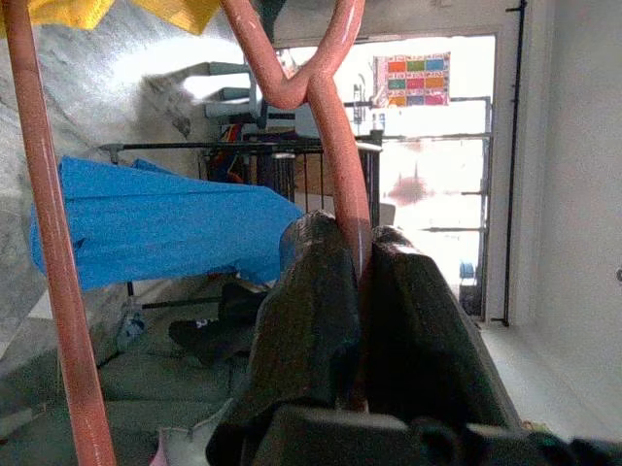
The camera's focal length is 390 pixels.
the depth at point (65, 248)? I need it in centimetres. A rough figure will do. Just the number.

13

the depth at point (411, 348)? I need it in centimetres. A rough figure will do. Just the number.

6

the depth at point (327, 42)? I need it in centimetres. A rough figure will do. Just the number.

8

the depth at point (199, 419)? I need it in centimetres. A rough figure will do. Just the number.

91

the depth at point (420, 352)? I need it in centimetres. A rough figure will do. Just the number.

6

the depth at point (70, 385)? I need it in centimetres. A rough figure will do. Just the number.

13

